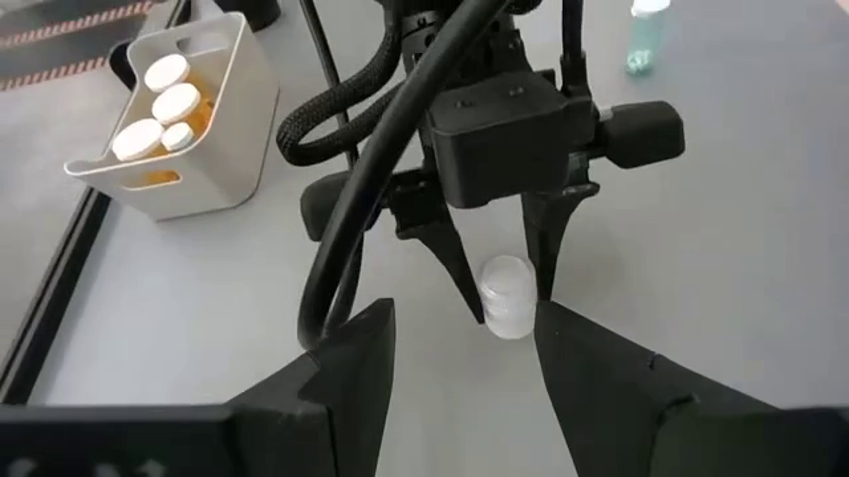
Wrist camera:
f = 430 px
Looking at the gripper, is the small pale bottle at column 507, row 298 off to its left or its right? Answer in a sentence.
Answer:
To line up with the small pale bottle at column 507, row 298, the gripper must shift right.
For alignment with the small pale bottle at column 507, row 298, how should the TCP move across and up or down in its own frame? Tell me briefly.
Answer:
The gripper should go 1.3in to the right and 2.1in down.
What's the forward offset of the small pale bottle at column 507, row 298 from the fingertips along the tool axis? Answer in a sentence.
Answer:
Along the tool axis, the small pale bottle at column 507, row 298 sits beyond the tool tip by 4.5in.
